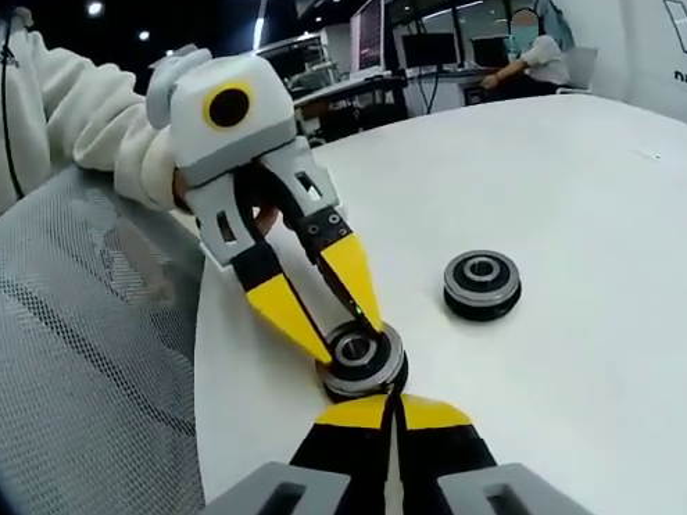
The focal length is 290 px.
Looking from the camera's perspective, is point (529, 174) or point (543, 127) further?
point (543, 127)

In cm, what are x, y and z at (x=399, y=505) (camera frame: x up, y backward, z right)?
(-9.6, -8.2, 1.7)

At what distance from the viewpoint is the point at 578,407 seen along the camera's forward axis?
0.274 ft

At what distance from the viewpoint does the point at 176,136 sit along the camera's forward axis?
0.388 ft

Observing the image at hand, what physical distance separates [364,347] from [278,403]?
0.057 m

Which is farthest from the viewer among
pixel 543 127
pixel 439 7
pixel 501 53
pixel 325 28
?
pixel 325 28

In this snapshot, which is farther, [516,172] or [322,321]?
[516,172]

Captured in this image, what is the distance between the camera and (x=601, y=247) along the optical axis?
147 millimetres

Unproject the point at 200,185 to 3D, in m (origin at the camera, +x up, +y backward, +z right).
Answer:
(0.040, -0.151, -0.083)

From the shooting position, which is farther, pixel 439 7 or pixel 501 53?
pixel 439 7

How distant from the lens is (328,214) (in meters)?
0.150

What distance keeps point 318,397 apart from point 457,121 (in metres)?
0.553

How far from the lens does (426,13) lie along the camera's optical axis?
3063mm

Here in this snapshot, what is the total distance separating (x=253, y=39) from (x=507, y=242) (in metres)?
5.366

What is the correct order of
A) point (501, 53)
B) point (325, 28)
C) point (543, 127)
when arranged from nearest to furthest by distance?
point (543, 127), point (501, 53), point (325, 28)

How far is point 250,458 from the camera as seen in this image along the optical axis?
11.4 centimetres

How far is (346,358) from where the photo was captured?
125mm

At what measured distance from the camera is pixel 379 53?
608 millimetres

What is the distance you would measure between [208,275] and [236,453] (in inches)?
7.47

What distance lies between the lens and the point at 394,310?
168 millimetres

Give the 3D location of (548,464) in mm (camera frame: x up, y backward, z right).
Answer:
(-82, -72, 76)

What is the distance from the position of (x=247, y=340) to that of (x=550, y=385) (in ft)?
0.578

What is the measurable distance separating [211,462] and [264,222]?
0.160 m
